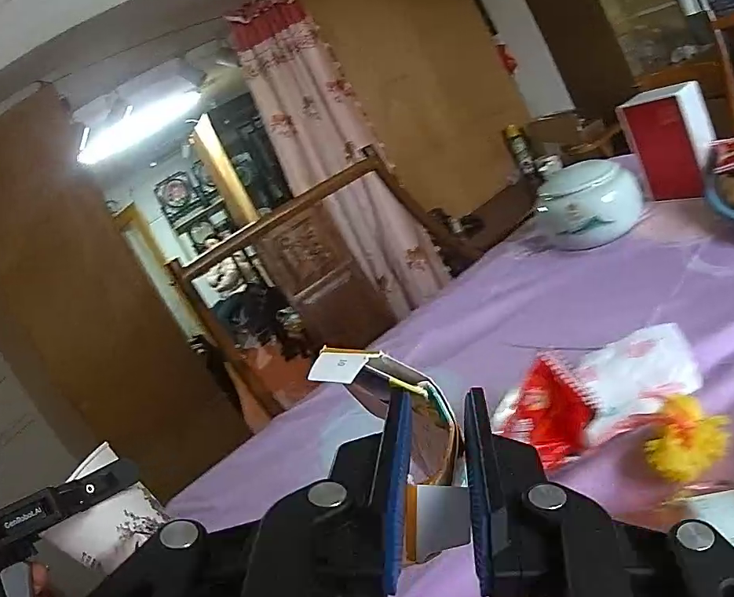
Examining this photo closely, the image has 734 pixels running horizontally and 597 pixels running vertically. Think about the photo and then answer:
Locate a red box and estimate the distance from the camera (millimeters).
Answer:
(664, 148), 513 millimeters

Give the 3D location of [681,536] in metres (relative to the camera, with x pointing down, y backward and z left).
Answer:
(0.040, -0.059, -0.049)

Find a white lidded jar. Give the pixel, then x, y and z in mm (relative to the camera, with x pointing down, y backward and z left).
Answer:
(589, 206), at (-108, -519, -261)

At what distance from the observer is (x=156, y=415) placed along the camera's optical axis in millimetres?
1725

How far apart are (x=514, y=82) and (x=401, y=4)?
2.701 ft

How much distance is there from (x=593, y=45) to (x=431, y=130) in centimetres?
97.0

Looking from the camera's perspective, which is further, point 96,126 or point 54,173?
point 96,126

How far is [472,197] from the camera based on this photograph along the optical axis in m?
2.354

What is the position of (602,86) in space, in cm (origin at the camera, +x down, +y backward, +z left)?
(-110.3, -210.4, -118.6)

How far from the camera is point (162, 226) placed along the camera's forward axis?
416.5 centimetres

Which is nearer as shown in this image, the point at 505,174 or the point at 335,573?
the point at 335,573

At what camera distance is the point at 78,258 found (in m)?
1.574

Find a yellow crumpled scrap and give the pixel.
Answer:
(684, 438)

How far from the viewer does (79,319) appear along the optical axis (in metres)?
1.581

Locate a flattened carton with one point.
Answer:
[429,446]

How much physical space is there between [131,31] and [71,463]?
1.575 meters

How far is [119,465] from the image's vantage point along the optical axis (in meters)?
0.275

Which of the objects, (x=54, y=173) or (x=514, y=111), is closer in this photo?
(x=54, y=173)

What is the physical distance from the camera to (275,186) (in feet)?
13.540

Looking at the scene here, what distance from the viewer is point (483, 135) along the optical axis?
2395 mm

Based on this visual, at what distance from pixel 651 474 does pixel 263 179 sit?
4.148 m
